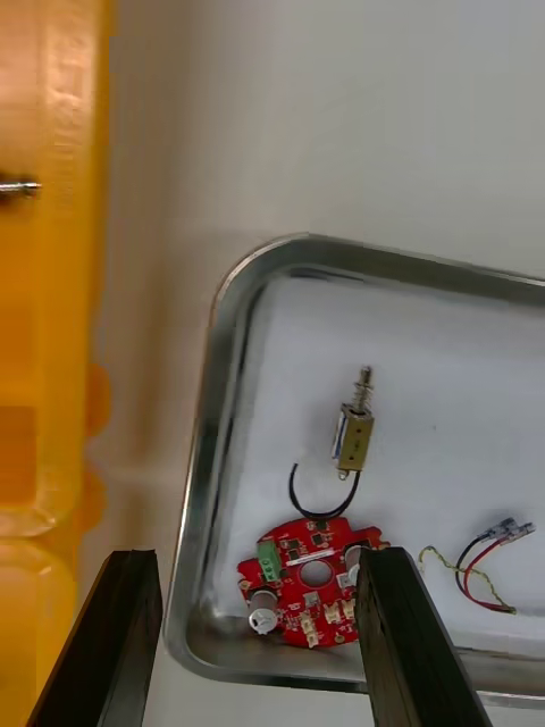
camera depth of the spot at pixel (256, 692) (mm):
307
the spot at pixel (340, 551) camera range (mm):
254
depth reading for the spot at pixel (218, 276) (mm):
207
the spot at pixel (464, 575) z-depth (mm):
271
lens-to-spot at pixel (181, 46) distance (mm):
176
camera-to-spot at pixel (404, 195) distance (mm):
198
